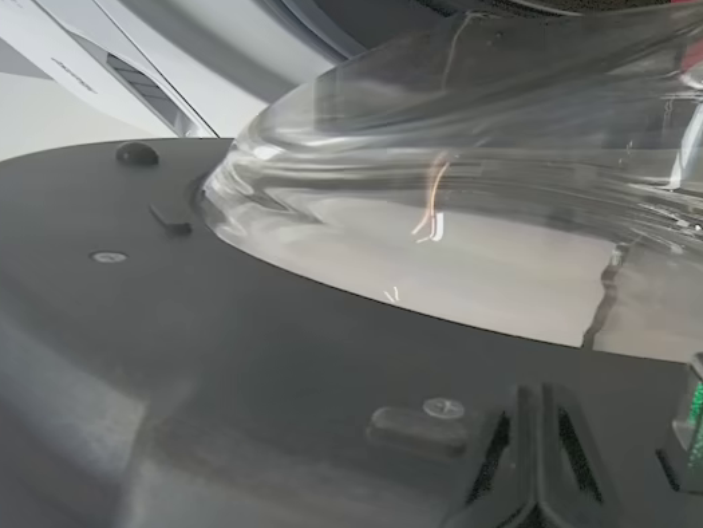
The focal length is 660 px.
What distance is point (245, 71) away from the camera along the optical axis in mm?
384

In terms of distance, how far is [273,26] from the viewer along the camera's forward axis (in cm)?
33.7

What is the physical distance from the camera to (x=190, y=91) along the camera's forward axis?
16.35 inches

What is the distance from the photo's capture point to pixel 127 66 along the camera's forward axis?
41.4 centimetres

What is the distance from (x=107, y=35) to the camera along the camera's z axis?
377 mm

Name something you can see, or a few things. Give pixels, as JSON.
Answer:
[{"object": "glass bowl", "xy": [595, 205]}]
